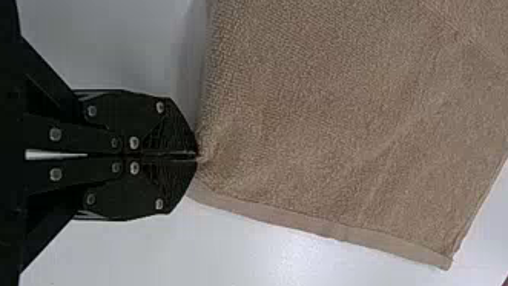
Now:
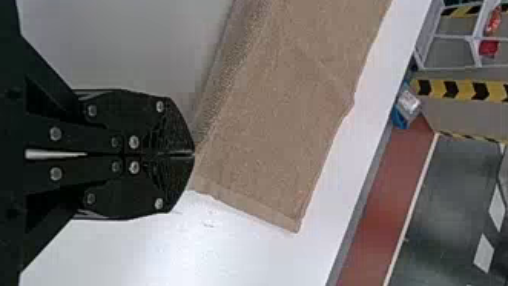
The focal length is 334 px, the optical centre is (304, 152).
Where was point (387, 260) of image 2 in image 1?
out of view
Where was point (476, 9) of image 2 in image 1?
out of view
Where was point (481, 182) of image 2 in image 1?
out of view
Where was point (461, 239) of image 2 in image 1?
out of view
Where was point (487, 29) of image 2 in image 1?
out of view
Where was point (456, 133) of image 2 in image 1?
out of view
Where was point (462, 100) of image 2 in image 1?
out of view
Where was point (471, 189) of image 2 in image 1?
out of view
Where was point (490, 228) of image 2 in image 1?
out of view
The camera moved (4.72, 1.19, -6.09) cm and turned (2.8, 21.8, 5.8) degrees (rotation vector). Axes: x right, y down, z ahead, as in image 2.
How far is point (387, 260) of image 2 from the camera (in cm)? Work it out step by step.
Match in image 1: out of view, so can't triangulate
Estimated depth ≈ 285.4 cm
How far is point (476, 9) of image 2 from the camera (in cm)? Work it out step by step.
Match in image 1: out of view, so can't triangulate
Estimated depth ≈ 236.2 cm
